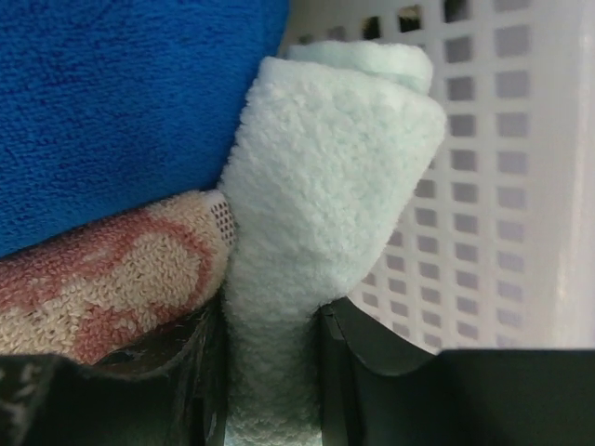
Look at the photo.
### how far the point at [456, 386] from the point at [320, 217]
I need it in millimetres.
63mm

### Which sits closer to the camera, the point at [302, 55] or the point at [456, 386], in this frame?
The point at [456, 386]

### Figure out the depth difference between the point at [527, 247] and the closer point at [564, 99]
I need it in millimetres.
23mm

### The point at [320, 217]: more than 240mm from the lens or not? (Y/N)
N

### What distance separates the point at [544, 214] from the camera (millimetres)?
119mm

